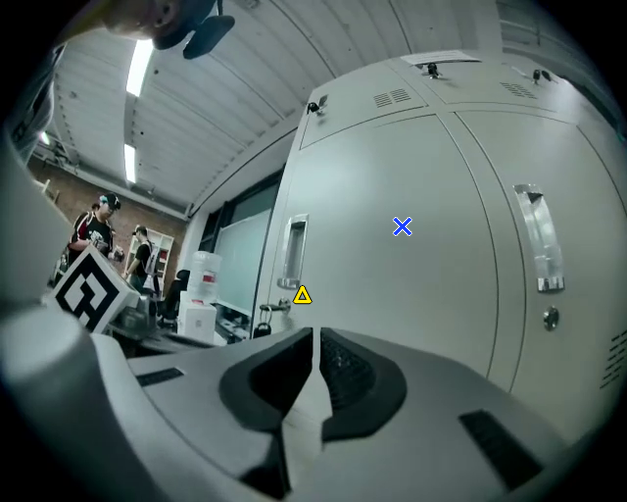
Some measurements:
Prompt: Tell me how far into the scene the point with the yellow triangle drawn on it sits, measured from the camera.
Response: around 0.176 m

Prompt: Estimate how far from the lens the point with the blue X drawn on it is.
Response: around 0.133 m

